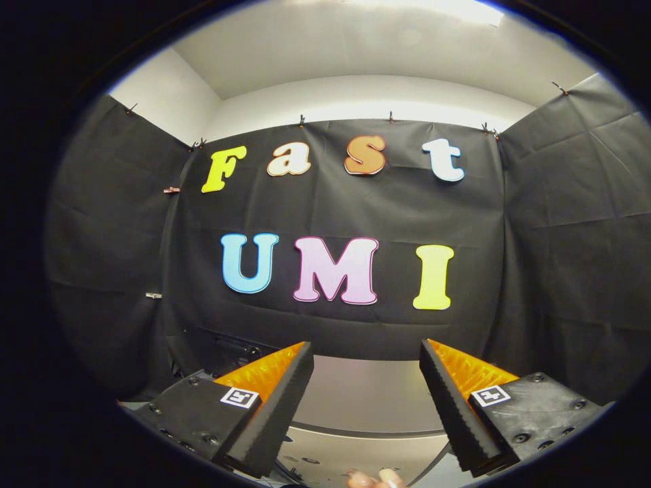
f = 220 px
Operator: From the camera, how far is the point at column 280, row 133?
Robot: ~115.4 cm
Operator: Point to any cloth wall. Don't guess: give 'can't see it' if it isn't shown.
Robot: column 350, row 217
